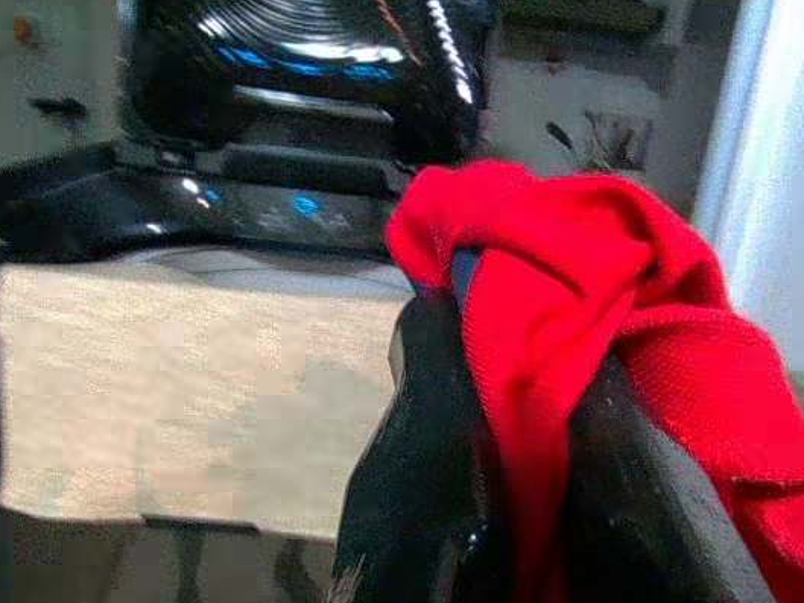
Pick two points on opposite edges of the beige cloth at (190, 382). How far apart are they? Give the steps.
Actual span: about 17.8 cm
Opposite edges: (181, 517), (198, 284)
Span in the image = sqrt((198 - 181)^2 + (517 - 284)^2) = 234 px
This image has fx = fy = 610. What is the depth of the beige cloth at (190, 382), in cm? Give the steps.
Depth = focal length * actual span / span in the image = 610 * 17.8 / 234 = 46.4 cm
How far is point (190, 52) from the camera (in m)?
0.712
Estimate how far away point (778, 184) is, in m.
0.367
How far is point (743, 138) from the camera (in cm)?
38.1
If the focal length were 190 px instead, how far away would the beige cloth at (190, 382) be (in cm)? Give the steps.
Depth = focal length * actual span / span in the image = 190 * 17.8 / 234 = 14.5 cm
